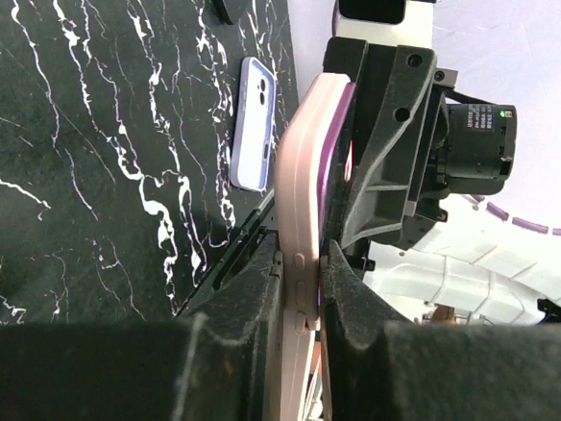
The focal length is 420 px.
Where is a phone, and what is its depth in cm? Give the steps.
Position in the image: (256, 85)
Edges: (247, 189), (260, 62)
Apparent size = sqrt((260 - 247)**2 + (189 - 62)**2) = 128 px
True size ~ 15.5 cm
Distance from the camera = focal length * true size / apparent size = 420 * 15.5 / 128 = 50.9 cm
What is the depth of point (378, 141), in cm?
20.2
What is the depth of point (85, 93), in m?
0.268
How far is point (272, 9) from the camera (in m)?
0.546
